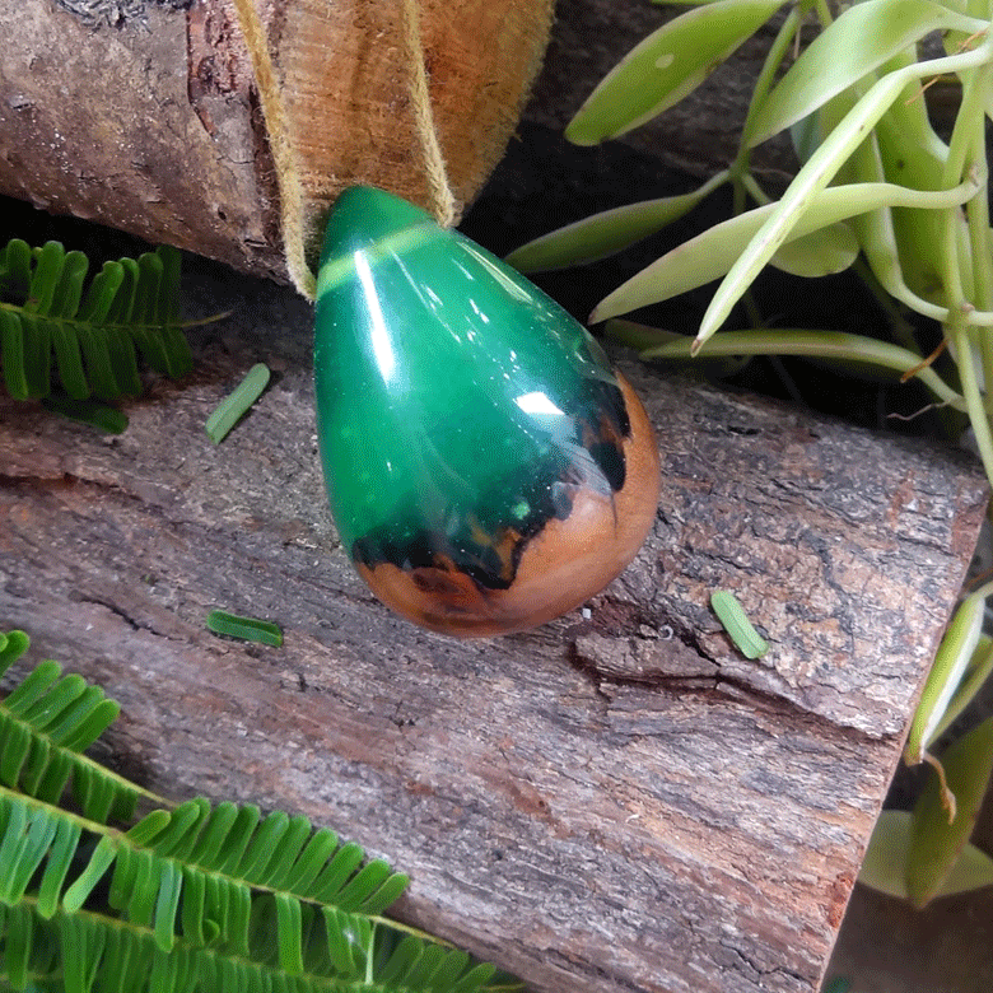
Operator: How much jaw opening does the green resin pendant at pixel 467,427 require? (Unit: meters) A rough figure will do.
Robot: 0.03
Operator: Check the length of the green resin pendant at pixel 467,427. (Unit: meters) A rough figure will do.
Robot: 0.05
